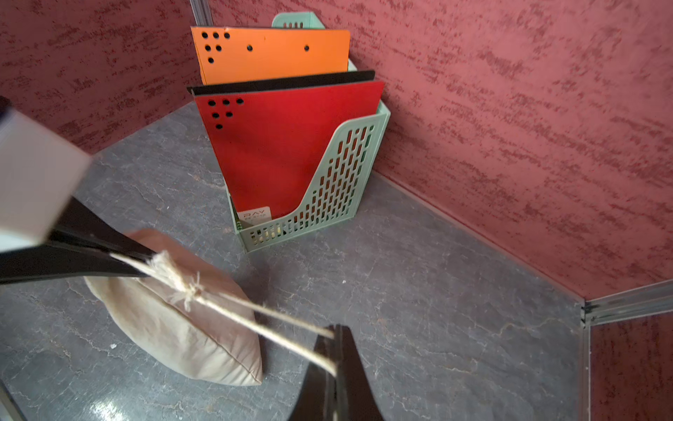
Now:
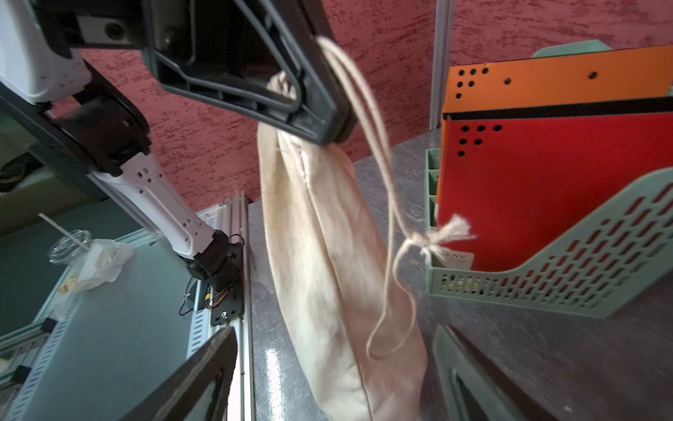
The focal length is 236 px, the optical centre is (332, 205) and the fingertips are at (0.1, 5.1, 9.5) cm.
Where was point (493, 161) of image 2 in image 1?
[248, 130]
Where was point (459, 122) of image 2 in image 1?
[204, 97]
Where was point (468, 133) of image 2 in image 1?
[216, 107]
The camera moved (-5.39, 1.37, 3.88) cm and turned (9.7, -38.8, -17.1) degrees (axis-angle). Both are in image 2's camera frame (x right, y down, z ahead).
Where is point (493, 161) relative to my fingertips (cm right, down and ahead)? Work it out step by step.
Match in image 1: (248, 130)
Lens distortion: small
With the camera's turn undone = (248, 130) rotated by (-9.7, 38.8, 17.1) degrees = (432, 175)
Parallax in x = 432 - 493 = -61 px
Pixels from centre = 432 - 332 = 100 px
Depth = (focal length · move right - pixels from centre · move ahead) / parallax = (236 · (-5.39) - 100 · 3.88) / (-61) = (-1272.04 - 388) / (-61) = -1660.04 / (-61) = 27.2 cm
Right of the camera ≈ 18.6 cm
Down from the camera ≈ -4.7 cm
From the fingertips = (right, down, depth) - fingertips = (18.6, -4.7, 27.2) - (0.1, 5.1, 9.5) = (18.5, -9.8, 17.7) cm
Between the fingers? no
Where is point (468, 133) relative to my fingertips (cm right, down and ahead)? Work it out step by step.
Match in image 1: (216, 107)
Lens distortion: small
With the camera's turn undone = (216, 107) rotated by (-9.7, 38.8, 17.1) degrees = (409, 152)
Parallax in x = 409 - 468 = -59 px
Pixels from centre = 409 - 332 = 77 px
Depth = (focal length · move right - pixels from centre · move ahead) / parallax = (236 · (-5.39) - 77 · 3.88) / (-59) = (-1272.04 - 298.76) / (-59) = -1570.8 / (-59) = 26.6 cm
Right of the camera ≈ 15.3 cm
Down from the camera ≈ -7.6 cm
From the fingertips = (right, down, depth) - fingertips = (15.3, -7.6, 26.6) - (0.1, 5.1, 9.5) = (15.2, -12.7, 17.1) cm
Between the fingers? no
